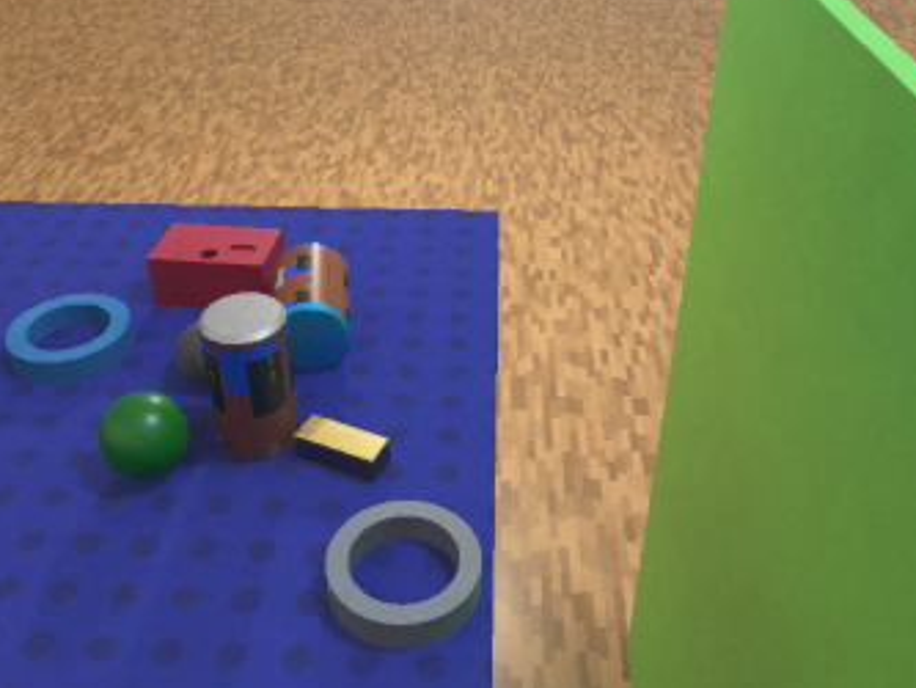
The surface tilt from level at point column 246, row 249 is 1°.
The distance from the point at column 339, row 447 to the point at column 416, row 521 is 9.4 cm.
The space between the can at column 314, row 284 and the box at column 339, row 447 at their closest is 8.4 cm.
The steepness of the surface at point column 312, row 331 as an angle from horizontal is 90°.
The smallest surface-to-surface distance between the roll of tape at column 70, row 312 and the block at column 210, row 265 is 3.6 cm.
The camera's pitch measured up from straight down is 54°.
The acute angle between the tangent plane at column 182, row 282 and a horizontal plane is 90°.
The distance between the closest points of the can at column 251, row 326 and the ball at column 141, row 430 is 2.2 cm.
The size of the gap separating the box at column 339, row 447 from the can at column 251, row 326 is 0.9 cm.
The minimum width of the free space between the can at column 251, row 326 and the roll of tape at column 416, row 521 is 10.9 cm.
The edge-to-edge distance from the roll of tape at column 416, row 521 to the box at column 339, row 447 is 4.5 cm.
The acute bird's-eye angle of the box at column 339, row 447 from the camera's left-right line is 25°.
